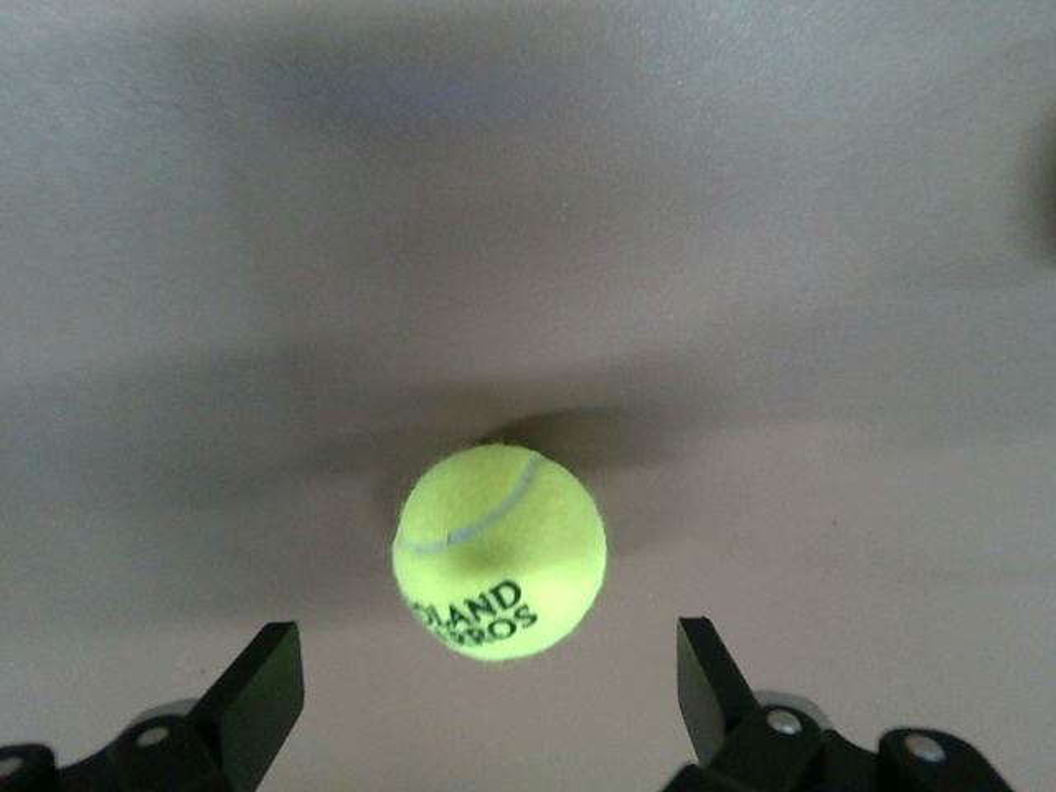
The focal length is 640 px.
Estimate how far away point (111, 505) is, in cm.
24.7
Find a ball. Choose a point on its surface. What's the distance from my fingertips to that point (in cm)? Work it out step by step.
Where the fingertips would meet: at (489, 631), depth ≈ 16.4 cm
Ball: at (500, 556), depth ≈ 18.0 cm
Forward = object depth − fingertip depth = 18.0 − 16.4 = 1.6 cm
Right of the fingertips ≈ 0.2 cm
Down from the fingertips ≈ -1.5 cm
Distance = √(forward² + right² + down²) = √(1.6² + 0.2² + (-1.5)²) = 2.2 cm
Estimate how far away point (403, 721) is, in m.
0.313
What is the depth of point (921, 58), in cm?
16.2
